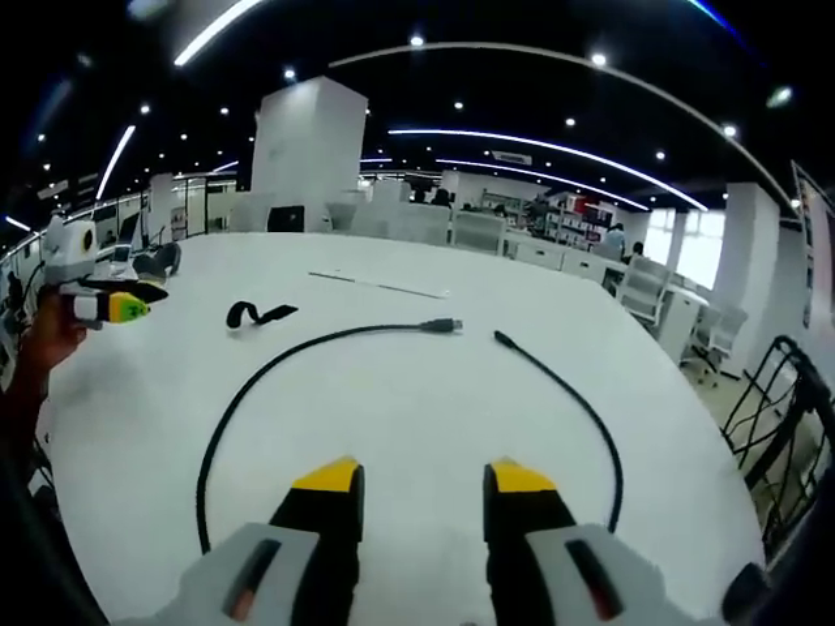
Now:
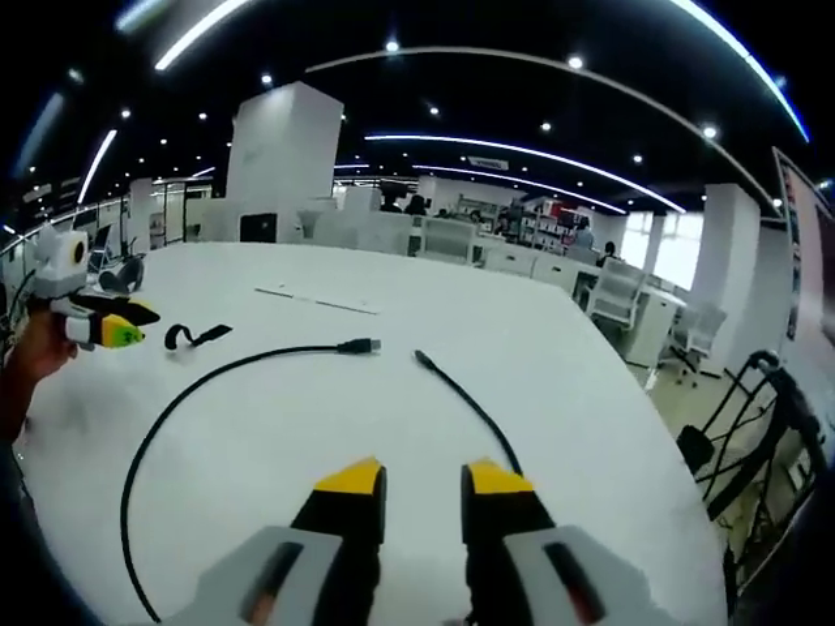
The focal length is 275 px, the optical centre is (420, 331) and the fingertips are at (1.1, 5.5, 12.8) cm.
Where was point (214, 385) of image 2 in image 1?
[294, 362]
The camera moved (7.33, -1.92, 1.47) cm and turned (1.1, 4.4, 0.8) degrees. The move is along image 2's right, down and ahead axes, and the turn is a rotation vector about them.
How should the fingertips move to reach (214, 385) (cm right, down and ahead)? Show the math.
In image 1: (294, 362)
Lens distortion: too large to triangulate
Estimated depth ~ 22.8 cm
Right of the camera ~ -21.8 cm
Down from the camera ~ 5.7 cm
Offset = (right, down, depth) - fingertips = (-21.8, 5.7, 22.8) - (1.1, 5.5, 12.8) = (-22.9, 0.2, 10.0) cm
Would the fingertips close on that exact spot? no
